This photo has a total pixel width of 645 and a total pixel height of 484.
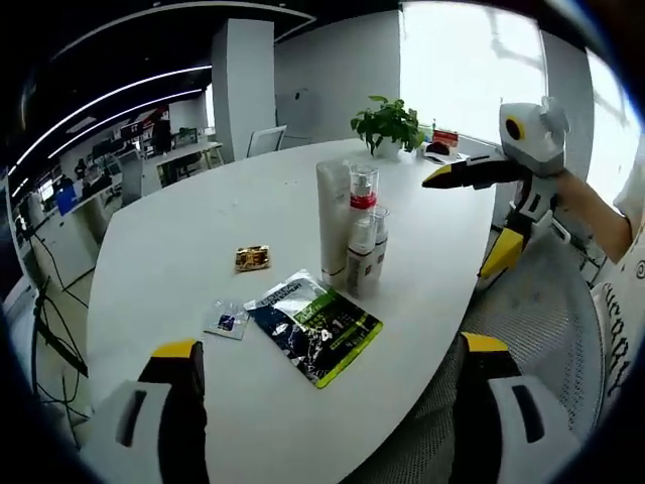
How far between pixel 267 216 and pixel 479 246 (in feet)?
1.656

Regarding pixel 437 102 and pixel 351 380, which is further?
pixel 437 102

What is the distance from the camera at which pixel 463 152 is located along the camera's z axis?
1.803m

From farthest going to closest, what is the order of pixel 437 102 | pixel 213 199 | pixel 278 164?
pixel 437 102 → pixel 278 164 → pixel 213 199

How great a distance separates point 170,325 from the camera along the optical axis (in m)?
0.239

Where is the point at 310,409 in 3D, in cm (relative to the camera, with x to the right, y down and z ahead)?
(-1.7, 17.4, 17.0)

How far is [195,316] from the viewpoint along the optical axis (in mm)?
259

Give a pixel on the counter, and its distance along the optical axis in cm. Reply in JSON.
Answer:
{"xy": [181, 243], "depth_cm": 41.0}

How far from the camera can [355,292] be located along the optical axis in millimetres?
295

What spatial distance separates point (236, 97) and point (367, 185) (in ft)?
9.131

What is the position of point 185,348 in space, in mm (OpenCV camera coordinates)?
(-70, 53, 78)

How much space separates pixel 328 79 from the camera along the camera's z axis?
2.346m

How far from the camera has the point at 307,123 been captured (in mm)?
2910

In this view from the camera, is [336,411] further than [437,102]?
No

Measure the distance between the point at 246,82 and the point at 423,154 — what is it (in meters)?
2.413

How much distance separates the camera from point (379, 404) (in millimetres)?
172

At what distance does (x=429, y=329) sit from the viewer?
9.70 inches

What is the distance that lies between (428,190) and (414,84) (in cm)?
204.6
